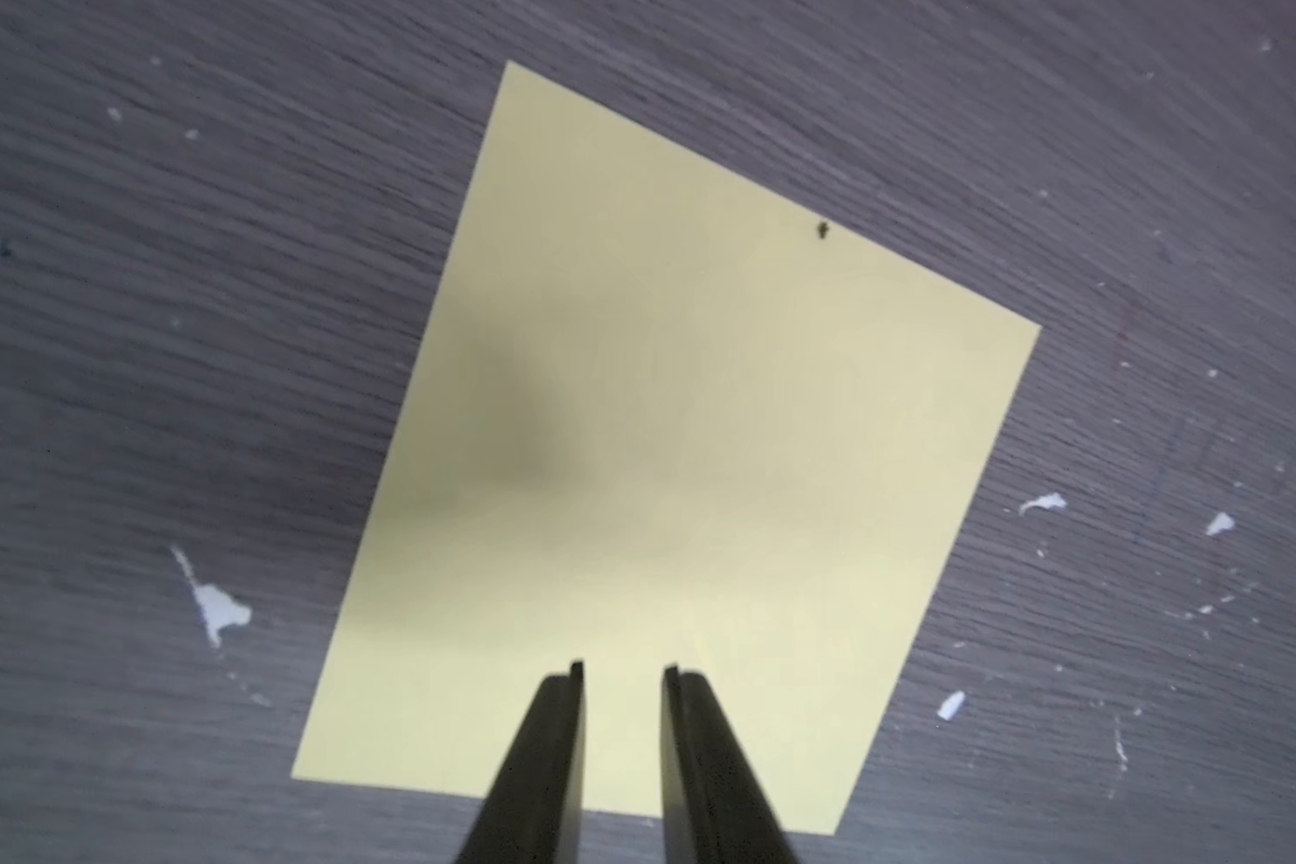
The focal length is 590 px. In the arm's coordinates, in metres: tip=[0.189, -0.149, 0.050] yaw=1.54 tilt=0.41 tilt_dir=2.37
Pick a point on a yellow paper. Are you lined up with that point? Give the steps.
Yellow paper: pixel (705, 397)
Going straight down, the gripper lands at: (556, 598)
Gap right in the image ≈ 0.035 m
Gap up in the image ≈ 0.042 m
Image right, in the arm's axes = (cos(yaw), sin(yaw)) = (cos(1.54), sin(1.54)) = (0.031, 1.000)
Image up, in the arm's axes = (-sin(yaw), cos(yaw)) = (-1.000, 0.031)
Move = gap right × image right + gap up × image up = 0.035 × (0.031, 1.000) + 0.042 × (-1.000, 0.031) = (-0.041, 0.036) m
Target = tip + move = (0.189, -0.149) + (-0.041, 0.036) = (0.148, -0.113) m
Length of the move = √((-0.041)² + 0.036²) = 0.055 m
Lined up (within 0.02 m)? 0.055 ≥ 0.02, so no
